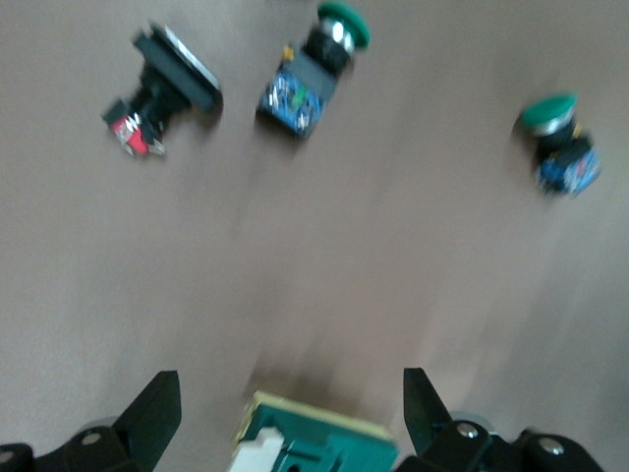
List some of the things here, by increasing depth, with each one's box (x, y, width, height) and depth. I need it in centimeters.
1. green push button switch: [317, 2, 54, 46]; 22.5 cm
2. green push button switch: [522, 93, 56, 35]; 28.9 cm

